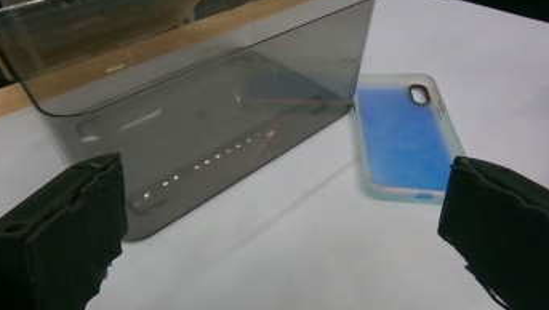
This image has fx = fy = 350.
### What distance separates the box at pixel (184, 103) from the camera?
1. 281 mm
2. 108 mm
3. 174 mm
3. 174 mm

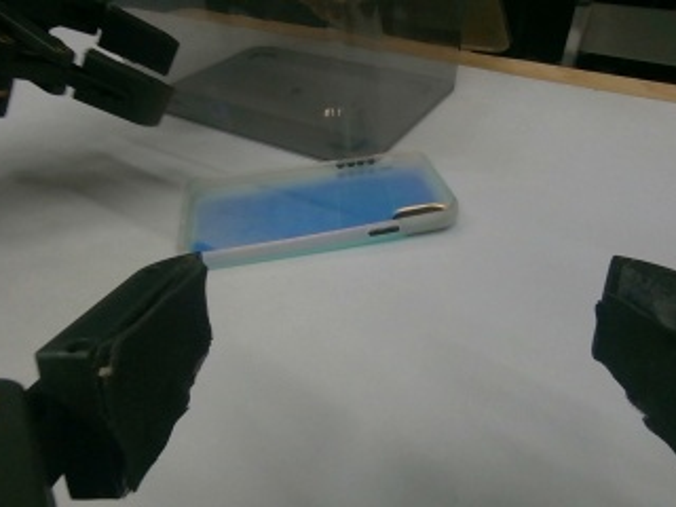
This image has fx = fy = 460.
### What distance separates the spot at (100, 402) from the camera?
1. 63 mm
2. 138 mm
1. 63 mm

